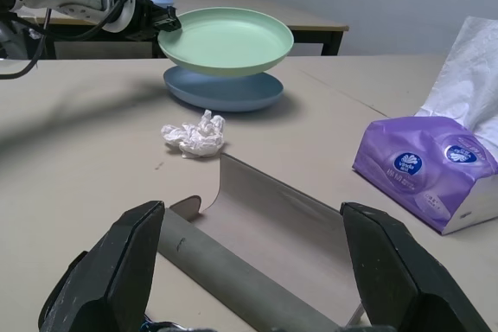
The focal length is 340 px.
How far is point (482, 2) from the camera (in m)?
1.236
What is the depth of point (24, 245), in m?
0.248
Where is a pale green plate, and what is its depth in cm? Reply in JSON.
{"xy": [228, 40], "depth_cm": 52.9}
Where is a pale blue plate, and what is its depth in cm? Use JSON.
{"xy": [223, 90], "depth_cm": 55.7}
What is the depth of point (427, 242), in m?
0.305
